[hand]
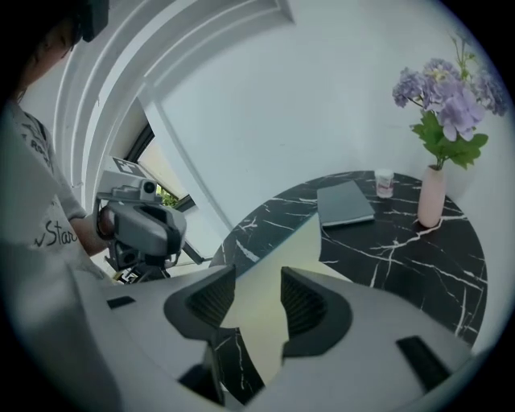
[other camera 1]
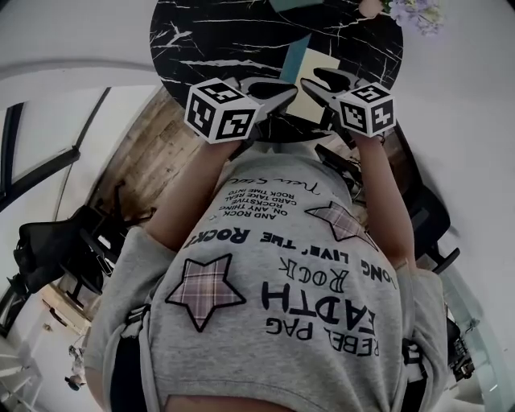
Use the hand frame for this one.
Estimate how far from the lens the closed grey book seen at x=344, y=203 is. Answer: 0.323 m
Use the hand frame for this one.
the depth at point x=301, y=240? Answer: 0.316 m
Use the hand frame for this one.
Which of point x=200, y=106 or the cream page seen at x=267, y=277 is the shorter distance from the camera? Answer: the cream page seen at x=267, y=277
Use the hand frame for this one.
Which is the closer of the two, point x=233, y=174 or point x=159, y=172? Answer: point x=233, y=174
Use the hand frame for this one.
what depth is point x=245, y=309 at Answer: 0.216 m
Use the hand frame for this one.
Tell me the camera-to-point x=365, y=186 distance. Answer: 0.356 m
